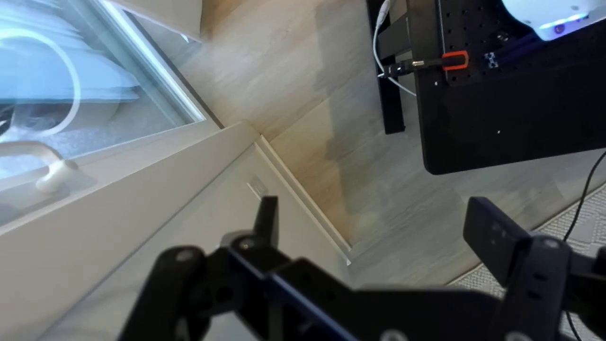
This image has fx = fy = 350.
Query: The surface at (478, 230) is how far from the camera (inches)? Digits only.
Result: 5.9
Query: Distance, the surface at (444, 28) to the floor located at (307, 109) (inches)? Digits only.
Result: 31.0
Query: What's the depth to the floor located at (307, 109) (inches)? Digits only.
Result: 52.3
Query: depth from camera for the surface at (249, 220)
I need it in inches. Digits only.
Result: 29.9
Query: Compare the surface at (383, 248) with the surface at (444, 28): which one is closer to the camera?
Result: surface at (444, 28)
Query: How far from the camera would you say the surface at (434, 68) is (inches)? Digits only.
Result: 23.0
